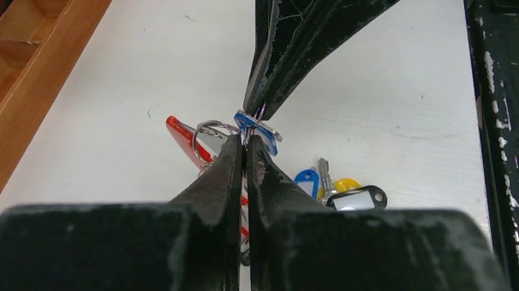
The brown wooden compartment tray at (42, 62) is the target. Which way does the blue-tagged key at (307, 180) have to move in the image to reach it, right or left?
left
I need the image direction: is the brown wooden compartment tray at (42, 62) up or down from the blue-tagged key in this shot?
up
